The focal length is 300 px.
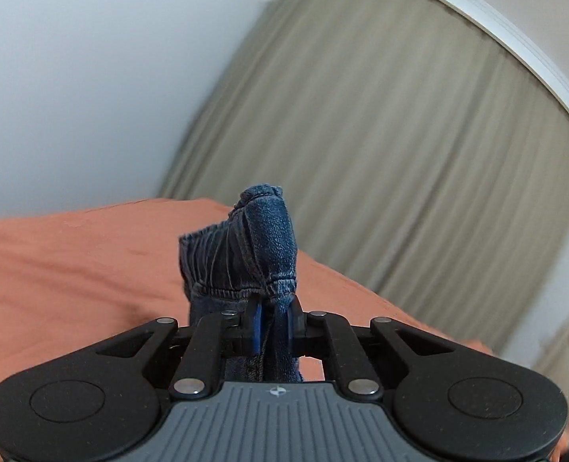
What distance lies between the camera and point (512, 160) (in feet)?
4.615

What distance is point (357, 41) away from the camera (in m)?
1.584

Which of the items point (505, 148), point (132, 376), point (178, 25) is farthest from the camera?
point (505, 148)

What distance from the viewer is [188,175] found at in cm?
178.7

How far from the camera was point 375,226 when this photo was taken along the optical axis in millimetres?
1639

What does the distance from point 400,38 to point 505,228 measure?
53.08 inches

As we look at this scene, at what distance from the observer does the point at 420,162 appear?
1.571m

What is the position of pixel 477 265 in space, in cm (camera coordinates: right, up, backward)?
(113.8, -20.4, -149.0)

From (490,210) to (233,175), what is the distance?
5.117 feet

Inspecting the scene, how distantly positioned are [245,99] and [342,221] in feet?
3.108

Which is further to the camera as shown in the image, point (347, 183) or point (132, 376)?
point (347, 183)

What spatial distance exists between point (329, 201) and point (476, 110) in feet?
3.692

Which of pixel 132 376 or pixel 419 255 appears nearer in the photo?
pixel 132 376

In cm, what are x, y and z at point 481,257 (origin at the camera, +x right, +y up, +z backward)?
(116.1, -15.5, -148.2)

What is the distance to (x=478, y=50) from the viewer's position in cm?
141.4

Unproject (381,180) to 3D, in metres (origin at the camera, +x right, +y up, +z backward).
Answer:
(0.553, 0.287, -1.619)

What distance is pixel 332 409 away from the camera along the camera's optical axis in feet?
0.179

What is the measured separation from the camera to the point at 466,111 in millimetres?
1483

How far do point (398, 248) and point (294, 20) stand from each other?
5.267ft

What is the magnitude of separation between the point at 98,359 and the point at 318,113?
1.775m

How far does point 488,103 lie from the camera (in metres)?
1.436

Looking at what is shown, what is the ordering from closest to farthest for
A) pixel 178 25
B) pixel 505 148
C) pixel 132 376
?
pixel 132 376
pixel 178 25
pixel 505 148

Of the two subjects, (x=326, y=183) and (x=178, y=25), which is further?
(x=326, y=183)
